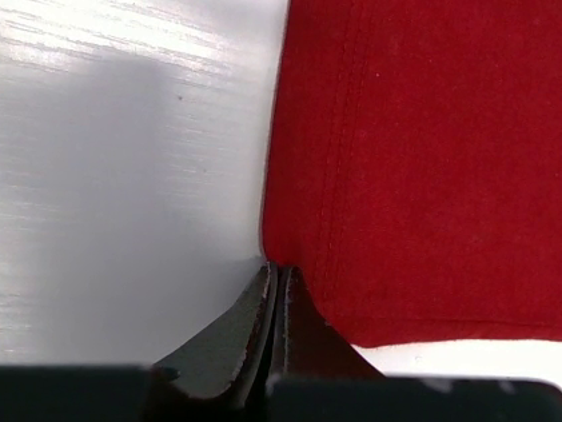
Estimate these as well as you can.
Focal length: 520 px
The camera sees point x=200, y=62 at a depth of 13.4cm.
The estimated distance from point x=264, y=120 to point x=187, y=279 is 4.8cm.
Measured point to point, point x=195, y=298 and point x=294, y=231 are 3.3cm apart.
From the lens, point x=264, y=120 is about 14.1cm away.
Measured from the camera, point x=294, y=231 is 14.8cm away.
